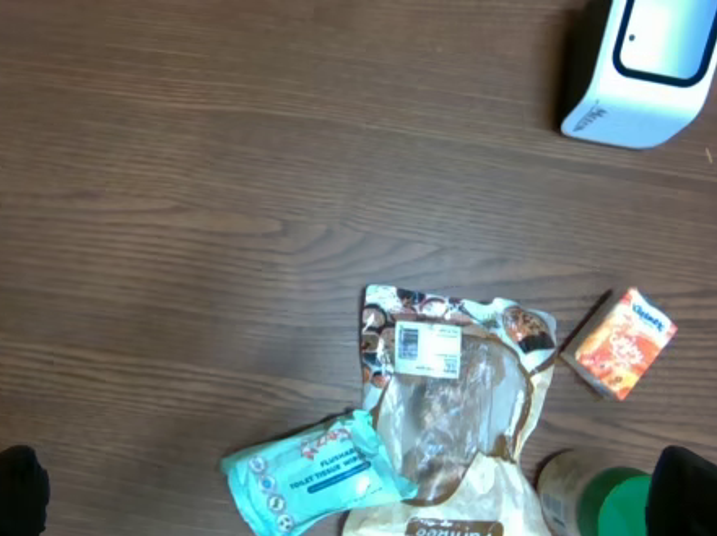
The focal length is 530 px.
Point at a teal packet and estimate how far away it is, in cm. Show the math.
Pixel: (319, 473)
Endpoints: (239, 509), (384, 449)
Span in pixels = sqrt((384 - 239)^2 + (509 - 449)^2) = 157 px
Physical span ≈ 11.4 cm
Depth = focal length * physical span / span in pixels = 530 * 11.4 / 157 = 38.5 cm
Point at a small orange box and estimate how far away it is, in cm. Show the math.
Pixel: (612, 351)
Endpoints: (588, 381), (653, 306)
Span in pixels = sqrt((653 - 588)^2 + (381 - 306)^2) = 99 px
Physical span ≈ 7.8 cm
Depth = focal length * physical span / span in pixels = 530 * 7.8 / 99 = 41.8 cm
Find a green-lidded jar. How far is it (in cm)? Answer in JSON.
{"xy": [594, 492], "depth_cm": 34.4}
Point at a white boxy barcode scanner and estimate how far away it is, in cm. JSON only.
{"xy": [644, 49], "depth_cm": 38.3}
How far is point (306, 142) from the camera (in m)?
0.433
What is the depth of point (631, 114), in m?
0.403
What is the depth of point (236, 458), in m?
0.388
